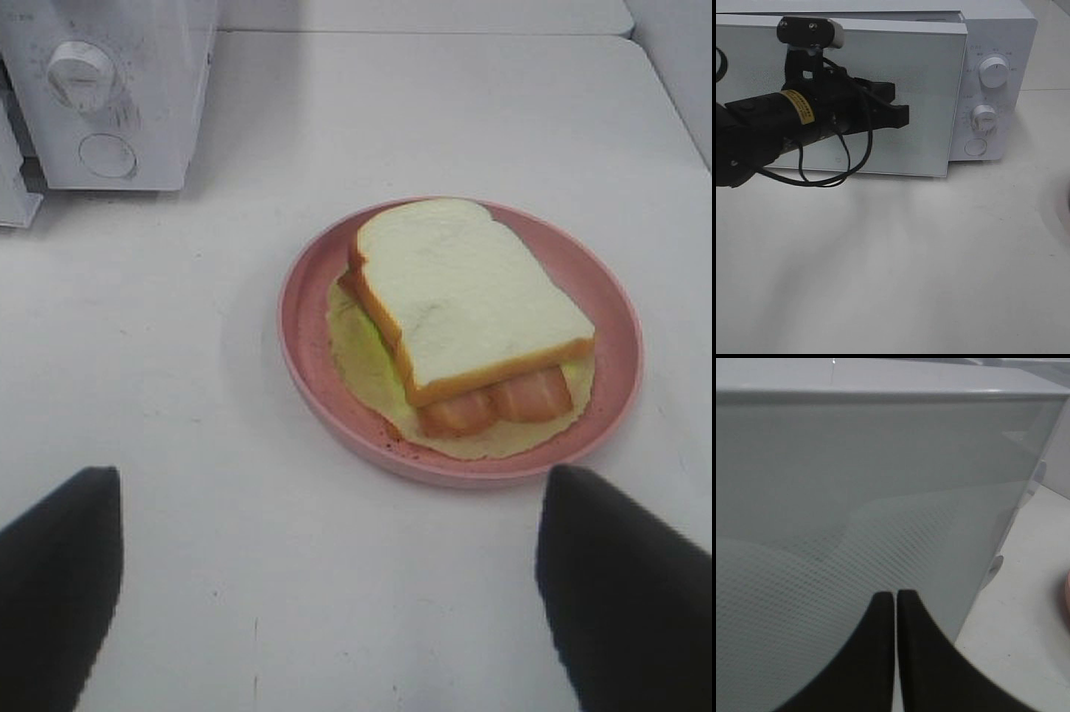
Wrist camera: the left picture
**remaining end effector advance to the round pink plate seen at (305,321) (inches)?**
roughly 12.7 inches

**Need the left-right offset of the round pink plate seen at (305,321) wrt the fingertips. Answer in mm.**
11 millimetres left

